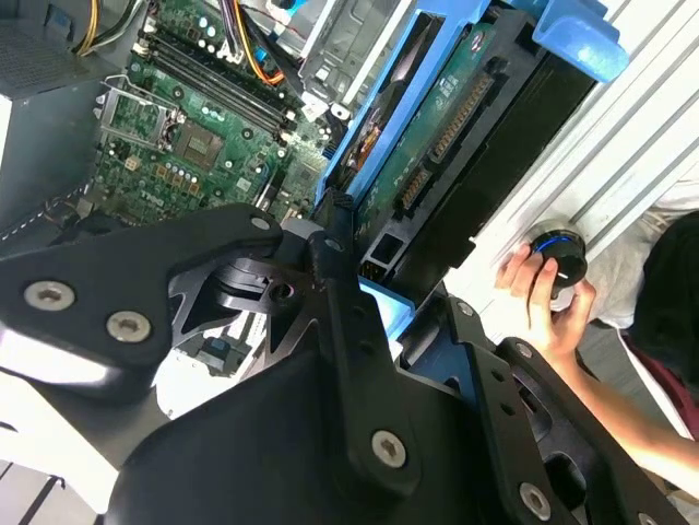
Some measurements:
Q: Tell me the depth offset from the spot at pixel <451, 244> to the spot at pixel <525, 337>. Report lengths in centimeters. Round it. Number only.
A: 37
Q: Can you estimate how far the spot at pixel <243, 280> is from the spot at pixel <451, 244> (centimeters)? Round it. Number only.
A: 6
Q: Quick one: the spot at pixel <652, 234> or the spot at pixel <457, 223>, which is farther out from the camera?
A: spot at pixel <652, 234>
Q: How far away from the viewer does the spot at pixel <352, 404> sit (centimeters)? Round it. Number only.
A: 7
Q: Which is at a greater distance from the camera, the spot at pixel <628, 78> or the spot at pixel <243, 280>?
A: spot at pixel <628, 78>
Q: Next, the distance between the spot at pixel <457, 223> and the spot at pixel <628, 78>. Report lengths in centimeters. Round it. Number only.
A: 41
Q: how far between the spot at pixel <652, 234> and the spot at pixel <352, 404>
Report lengths in centimeters. Round it. Number only.
A: 85
